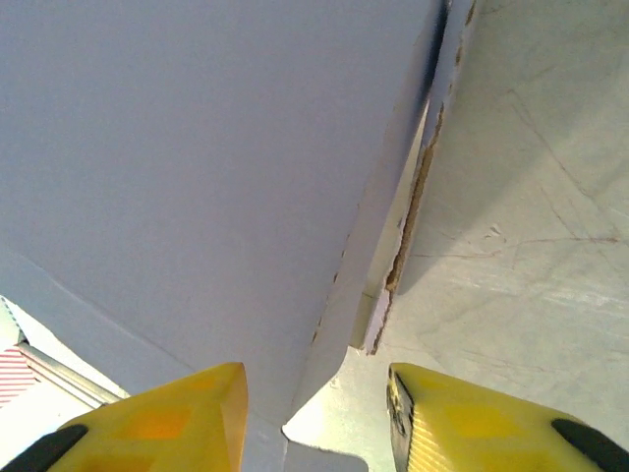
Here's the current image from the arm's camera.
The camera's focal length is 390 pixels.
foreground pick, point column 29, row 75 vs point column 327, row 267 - point column 327, row 267
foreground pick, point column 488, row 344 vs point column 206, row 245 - point column 206, row 245
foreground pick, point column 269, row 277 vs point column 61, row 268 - point column 269, row 277
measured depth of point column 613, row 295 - 5.1 inches
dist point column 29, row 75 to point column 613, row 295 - 9.0 inches
